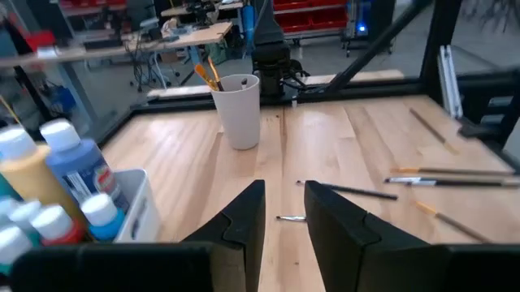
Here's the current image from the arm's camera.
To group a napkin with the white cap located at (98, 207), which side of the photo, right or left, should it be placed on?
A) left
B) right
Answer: A) left
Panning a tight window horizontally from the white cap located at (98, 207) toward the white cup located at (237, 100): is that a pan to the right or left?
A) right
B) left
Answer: A) right
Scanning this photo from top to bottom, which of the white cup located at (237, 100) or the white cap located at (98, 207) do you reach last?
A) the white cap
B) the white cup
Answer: A) the white cap
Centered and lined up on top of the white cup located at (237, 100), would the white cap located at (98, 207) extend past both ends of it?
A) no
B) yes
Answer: A) no
